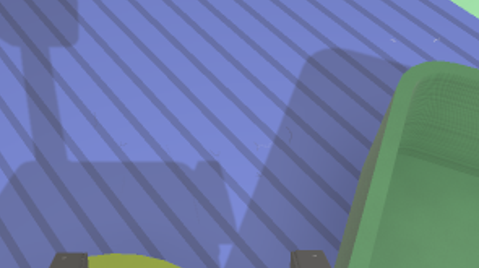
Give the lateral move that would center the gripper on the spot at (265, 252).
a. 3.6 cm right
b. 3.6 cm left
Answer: a
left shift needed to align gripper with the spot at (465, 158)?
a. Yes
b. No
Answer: b
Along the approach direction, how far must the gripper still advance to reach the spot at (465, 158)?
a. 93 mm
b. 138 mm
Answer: a
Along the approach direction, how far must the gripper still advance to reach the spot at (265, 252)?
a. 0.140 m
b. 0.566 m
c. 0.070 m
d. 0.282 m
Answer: c
